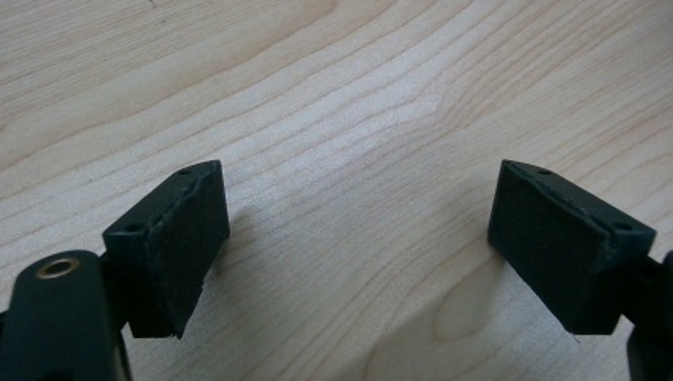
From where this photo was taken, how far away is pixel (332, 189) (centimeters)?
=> 11.1 cm
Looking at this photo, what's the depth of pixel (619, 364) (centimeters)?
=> 9.2 cm
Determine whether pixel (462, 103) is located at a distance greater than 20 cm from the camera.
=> no
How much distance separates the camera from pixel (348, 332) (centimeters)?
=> 9.4 cm
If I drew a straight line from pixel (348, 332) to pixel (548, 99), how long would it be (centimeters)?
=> 11.0 cm
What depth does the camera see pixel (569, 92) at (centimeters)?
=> 12.9 cm
